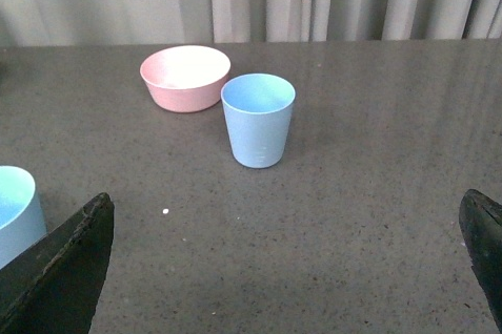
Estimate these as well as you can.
The cup at (258, 101): how far in front of the fingers, along the direction the hand points in millimetres? Use a full sentence. -> The cup at (258, 101) lies ahead of the gripper tips, along the gripper axis, by 339 mm.
